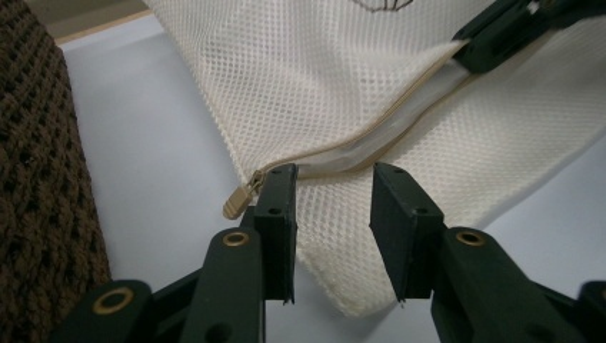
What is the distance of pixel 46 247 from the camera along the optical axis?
0.112 metres

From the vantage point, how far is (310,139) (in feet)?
0.531

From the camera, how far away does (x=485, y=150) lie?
167mm

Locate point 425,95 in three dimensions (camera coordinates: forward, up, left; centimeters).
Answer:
(17.5, 4.3, -7.0)

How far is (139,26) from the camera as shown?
355mm

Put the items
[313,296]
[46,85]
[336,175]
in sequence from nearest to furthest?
1. [313,296]
2. [336,175]
3. [46,85]

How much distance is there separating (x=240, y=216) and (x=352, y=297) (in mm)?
67

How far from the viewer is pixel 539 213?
14.2cm

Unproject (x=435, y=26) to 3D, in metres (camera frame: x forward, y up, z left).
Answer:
(0.183, 0.086, -0.080)

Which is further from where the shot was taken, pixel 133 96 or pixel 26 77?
pixel 133 96

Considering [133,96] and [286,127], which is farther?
[133,96]

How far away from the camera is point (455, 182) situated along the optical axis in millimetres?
155

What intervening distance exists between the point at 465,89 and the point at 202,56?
17.0 cm

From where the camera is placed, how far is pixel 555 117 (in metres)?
0.174

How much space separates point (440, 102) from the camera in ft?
0.598

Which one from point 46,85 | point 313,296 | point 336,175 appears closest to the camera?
point 313,296

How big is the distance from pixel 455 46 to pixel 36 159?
215 mm

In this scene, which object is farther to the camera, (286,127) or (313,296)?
(286,127)

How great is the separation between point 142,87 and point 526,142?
28.0cm

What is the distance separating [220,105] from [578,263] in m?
0.193

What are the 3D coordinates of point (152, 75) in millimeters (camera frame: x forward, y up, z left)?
(274, 85, 133)

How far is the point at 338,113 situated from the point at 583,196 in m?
0.124

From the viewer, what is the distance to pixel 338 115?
171 millimetres
